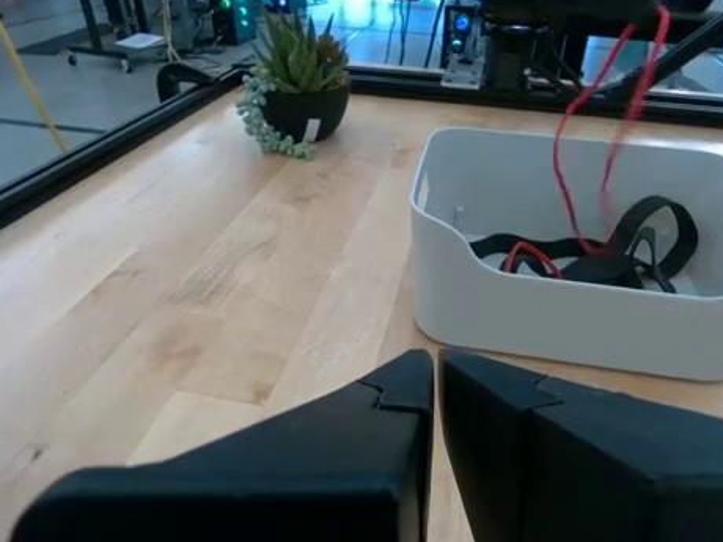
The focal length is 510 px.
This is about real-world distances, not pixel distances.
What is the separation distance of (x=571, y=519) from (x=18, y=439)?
0.264 m

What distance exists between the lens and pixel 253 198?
17.30 inches

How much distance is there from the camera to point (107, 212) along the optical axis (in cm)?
41.9

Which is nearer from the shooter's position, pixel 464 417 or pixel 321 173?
pixel 464 417

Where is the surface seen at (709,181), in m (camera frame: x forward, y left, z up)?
(0.316, -0.223, 0.057)

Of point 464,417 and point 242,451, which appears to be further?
point 464,417

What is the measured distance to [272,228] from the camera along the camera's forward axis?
0.399 metres

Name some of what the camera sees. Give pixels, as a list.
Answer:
- red rubber band [561,154]

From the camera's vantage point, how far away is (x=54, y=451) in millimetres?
233

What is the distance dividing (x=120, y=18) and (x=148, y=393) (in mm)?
4717

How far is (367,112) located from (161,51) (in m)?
3.983

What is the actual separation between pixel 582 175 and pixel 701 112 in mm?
399

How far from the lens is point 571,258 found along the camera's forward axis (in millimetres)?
358

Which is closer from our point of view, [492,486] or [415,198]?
[492,486]

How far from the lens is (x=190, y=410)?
253 mm

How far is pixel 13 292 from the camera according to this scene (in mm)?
331

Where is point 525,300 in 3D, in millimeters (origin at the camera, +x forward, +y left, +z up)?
(256, -84, -15)

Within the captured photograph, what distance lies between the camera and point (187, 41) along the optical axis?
420.7cm
